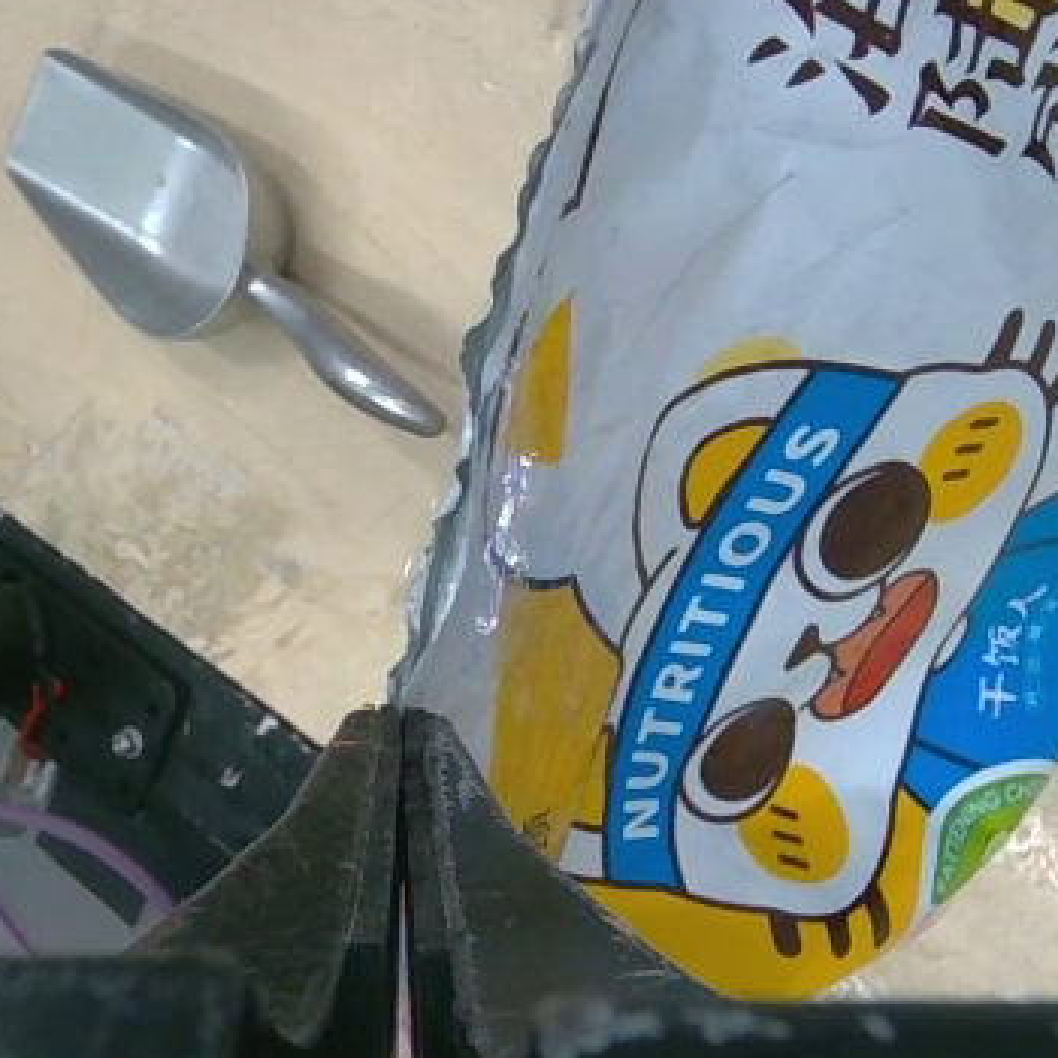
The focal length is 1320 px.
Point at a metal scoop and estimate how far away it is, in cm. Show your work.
Pixel: (152, 201)
Edges: (151, 336), (282, 206)
Size in the image = sqrt((282 - 151)**2 + (336 - 206)**2) = 185 px
Physical size ~ 6.9 cm
Distance from the camera = focal length * physical size / size in the image = 1320 * 6.9 / 185 = 49.2 cm
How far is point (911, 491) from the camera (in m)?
0.22
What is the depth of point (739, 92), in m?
0.16
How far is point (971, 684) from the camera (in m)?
0.26
